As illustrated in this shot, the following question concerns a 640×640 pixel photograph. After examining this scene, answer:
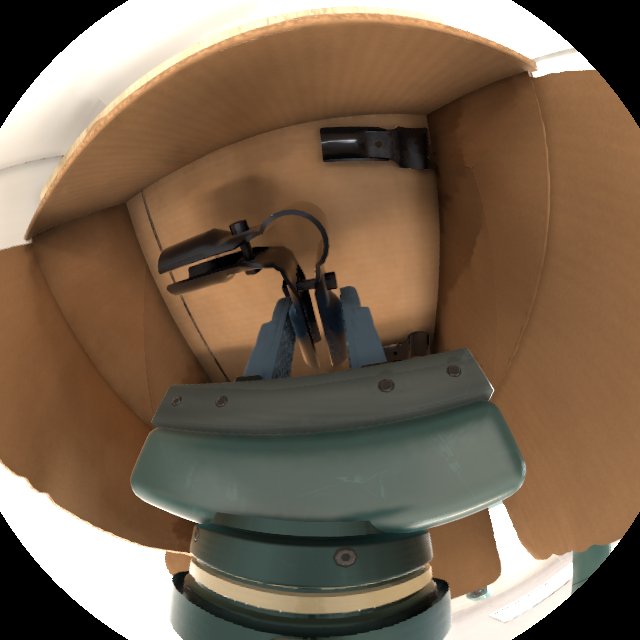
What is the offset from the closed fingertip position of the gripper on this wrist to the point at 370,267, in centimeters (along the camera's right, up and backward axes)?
(5.1, 4.1, -6.0)

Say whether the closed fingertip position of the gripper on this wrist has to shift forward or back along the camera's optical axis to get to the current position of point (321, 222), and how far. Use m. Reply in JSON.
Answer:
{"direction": "back", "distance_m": 0.063}

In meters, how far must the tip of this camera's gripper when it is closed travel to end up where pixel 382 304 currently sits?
0.108

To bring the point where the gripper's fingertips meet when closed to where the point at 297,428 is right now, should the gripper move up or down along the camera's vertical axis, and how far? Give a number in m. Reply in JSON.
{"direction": "down", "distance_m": 0.038}

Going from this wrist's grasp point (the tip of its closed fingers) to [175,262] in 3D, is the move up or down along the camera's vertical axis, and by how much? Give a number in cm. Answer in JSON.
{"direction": "up", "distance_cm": 2.1}

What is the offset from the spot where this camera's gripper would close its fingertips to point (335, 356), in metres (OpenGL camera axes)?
(0.011, -0.033, 0.015)

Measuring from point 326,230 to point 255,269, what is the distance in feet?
0.150

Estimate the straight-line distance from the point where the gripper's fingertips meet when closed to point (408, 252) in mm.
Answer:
116

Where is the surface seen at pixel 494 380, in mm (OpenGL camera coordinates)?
(134, -46, -131)

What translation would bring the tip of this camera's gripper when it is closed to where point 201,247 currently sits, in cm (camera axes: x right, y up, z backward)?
(-5.9, 2.7, 5.2)

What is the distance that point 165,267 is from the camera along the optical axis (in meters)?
0.104

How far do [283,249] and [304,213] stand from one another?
41mm

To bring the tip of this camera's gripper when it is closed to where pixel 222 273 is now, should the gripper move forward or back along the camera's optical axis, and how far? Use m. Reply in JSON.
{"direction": "back", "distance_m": 0.046}

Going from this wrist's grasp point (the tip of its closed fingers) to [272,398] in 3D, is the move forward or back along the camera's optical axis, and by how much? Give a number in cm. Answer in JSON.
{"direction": "back", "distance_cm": 9.0}

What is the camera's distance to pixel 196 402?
0.212ft

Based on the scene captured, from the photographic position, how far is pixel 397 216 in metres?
0.183

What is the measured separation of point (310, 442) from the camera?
0.048 metres

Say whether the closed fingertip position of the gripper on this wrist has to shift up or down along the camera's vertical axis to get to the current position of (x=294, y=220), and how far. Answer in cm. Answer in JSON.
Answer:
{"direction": "up", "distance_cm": 7.9}

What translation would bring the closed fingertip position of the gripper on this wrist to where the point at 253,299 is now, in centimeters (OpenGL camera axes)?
(-7.0, 1.1, -8.1)

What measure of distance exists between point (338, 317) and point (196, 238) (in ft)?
0.299
